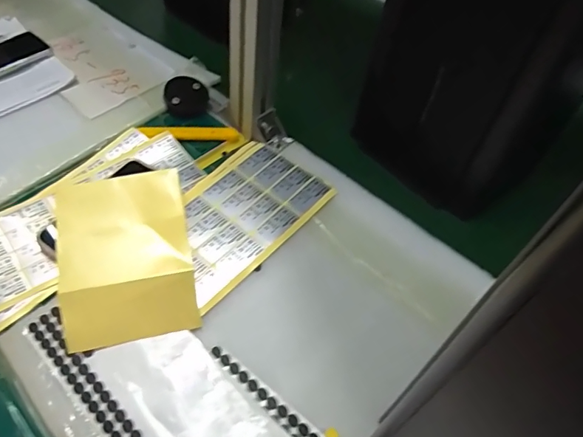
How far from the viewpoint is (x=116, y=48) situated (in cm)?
67.4

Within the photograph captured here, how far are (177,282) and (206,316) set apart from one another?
0.146 ft

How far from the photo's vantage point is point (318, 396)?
0.411 meters

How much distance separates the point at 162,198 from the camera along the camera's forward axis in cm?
44.3

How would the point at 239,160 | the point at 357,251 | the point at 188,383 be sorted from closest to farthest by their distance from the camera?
the point at 188,383 → the point at 357,251 → the point at 239,160

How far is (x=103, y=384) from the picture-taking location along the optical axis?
0.385 metres

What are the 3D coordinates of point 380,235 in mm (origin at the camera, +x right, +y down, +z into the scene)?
(94, 18, 513)

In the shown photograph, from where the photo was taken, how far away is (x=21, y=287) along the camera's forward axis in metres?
0.437

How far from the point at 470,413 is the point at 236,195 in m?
0.309

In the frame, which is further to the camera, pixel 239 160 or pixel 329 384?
pixel 239 160

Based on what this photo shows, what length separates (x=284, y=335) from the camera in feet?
1.438

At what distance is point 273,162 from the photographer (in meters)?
0.559

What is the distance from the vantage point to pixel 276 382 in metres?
0.414

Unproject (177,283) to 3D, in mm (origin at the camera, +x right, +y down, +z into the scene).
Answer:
(-105, 60, 423)

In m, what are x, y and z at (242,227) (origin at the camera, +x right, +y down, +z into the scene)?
(-0.053, 0.010, 0.502)

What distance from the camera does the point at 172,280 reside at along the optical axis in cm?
41.9

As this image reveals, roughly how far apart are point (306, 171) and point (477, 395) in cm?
30.3

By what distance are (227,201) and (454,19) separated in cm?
30.5

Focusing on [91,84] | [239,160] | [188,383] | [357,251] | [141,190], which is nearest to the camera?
[188,383]

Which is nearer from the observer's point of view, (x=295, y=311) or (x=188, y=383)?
(x=188, y=383)

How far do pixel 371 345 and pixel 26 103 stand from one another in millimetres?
524

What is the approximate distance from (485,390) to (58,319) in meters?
0.357

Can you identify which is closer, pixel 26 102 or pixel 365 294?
pixel 365 294
